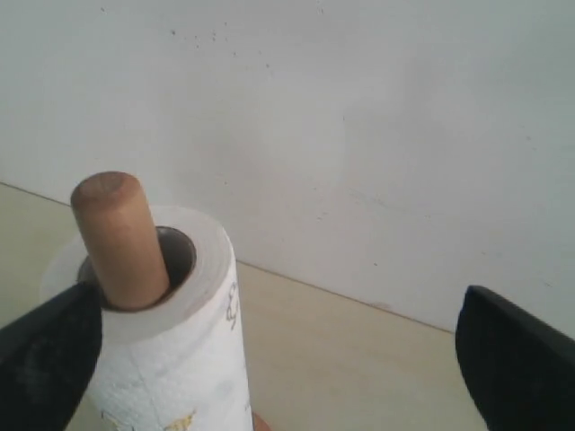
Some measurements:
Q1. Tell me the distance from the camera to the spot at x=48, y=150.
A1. 0.562 m

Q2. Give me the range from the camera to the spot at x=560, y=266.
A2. 0.360 m

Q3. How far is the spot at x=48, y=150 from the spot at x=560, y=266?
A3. 0.569 m

